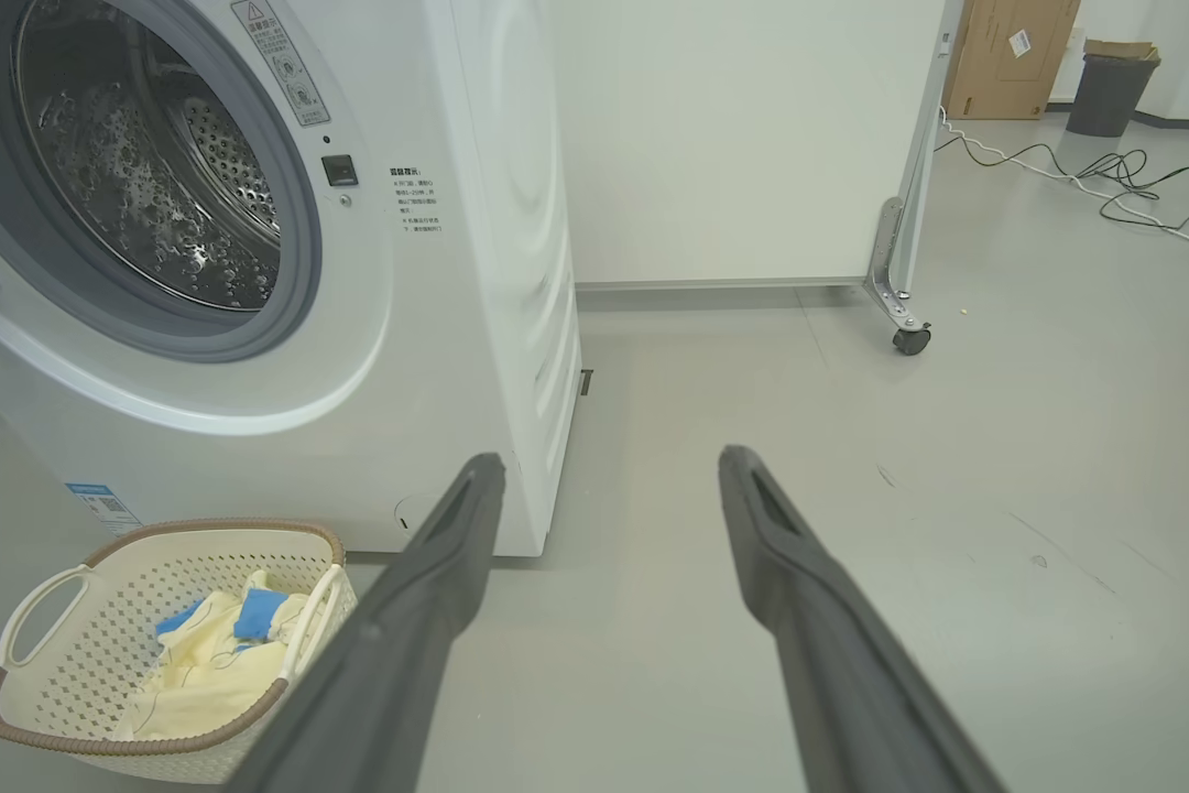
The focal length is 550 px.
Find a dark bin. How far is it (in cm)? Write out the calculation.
Position in the image: (1115, 75)
Edge pixels: (1079, 87), (1137, 101)
Apparent size = sqrt((1137 - 1079)^2 + (101 - 87)^2) = 60 px
Actual size ≈ 23.0 cm
Distance from the camera = focal length * actual size / apparent size = 550 * 23.0 / 60 = 210.8 cm
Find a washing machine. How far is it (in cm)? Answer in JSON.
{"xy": [244, 326], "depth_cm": 49.5}
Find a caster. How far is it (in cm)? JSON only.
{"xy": [909, 339], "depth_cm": 97.0}
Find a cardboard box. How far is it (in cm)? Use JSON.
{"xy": [1013, 31], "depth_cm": 223.9}
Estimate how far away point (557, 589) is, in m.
0.644
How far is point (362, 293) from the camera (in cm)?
46.3
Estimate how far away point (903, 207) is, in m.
1.009
